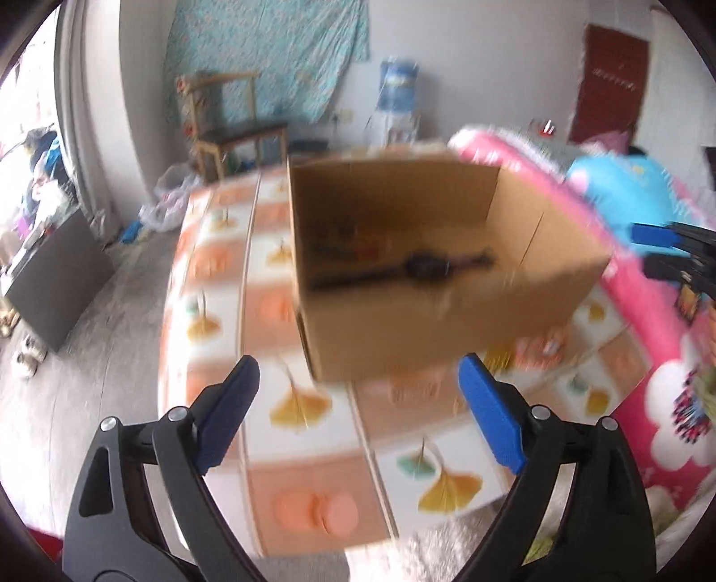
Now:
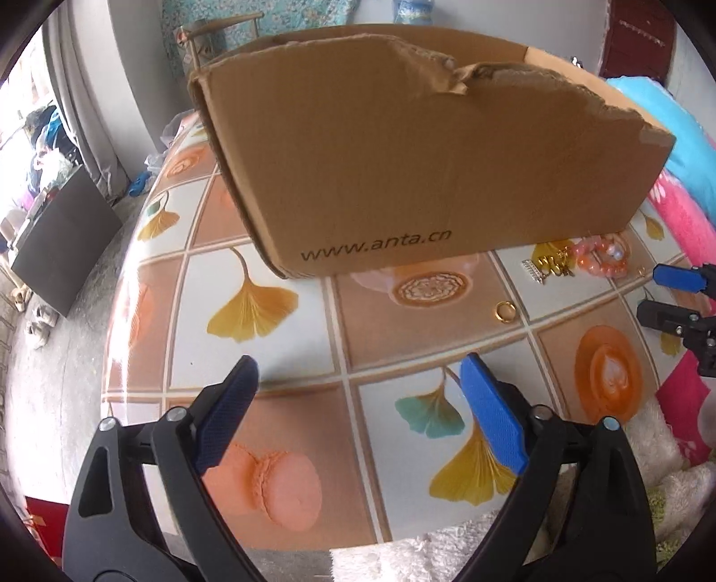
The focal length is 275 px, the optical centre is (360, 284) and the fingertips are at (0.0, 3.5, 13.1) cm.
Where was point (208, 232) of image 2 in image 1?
[252, 340]
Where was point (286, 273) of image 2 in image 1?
[323, 381]
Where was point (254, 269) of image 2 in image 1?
[297, 378]
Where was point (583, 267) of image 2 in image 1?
[522, 363]
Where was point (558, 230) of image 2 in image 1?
[506, 336]
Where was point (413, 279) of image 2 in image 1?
[403, 385]
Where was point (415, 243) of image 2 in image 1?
[406, 365]
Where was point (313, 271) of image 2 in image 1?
[340, 378]
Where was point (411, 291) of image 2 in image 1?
[402, 393]
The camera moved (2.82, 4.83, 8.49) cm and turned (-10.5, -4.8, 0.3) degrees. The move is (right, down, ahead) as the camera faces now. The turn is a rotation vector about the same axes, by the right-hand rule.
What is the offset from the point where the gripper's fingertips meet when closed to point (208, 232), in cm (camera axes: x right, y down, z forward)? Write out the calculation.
In image 1: (252, 340)
Lens distortion: too large to triangulate
Estimated depth ~ 17.6 cm
Right of the camera ~ -11.0 cm
Down from the camera ~ -3.8 cm
From the fingertips = (right, down, depth) - fingertips = (-11.0, -3.8, 17.6) - (0.0, 3.5, 13.1) = (-11.0, -7.3, 4.5) cm
If I closed now, would that point be between the fingertips? no
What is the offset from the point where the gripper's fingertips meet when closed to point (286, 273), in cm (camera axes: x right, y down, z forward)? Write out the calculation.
In image 1: (323, 381)
Lens distortion: small
Without the rotation = (323, 381) rotated by (10.5, 4.8, -0.3) degrees = (348, 327)
Parallax in x = 348 - 286 = 62 px
Pixels from centre = 348 - 360 = -12 px
Depth = (focal length * move right - pixels from centre * move ahead) / parallax = (275 * 2.82 - (-12) * 8.49) / 62 = (775.5 - (-101.88)) / 62 = 877.38 / 62 = 14.2 cm
Right of the camera = (x - centre x) * depth / focal length = (286 - 360) * 14.2 / 275 = -3.8 cm
Down from the camera = (y - centre y) * depth / focal length = (273 - 284) * 14.2 / 275 = -0.6 cm
From the fingertips = (right, down, depth) - fingertips = (-3.8, -0.6, 14.2) - (0.0, 3.5, 13.1) = (-3.8, -4.1, 1.1) cm
If I closed now, would that point be between the fingertips? no
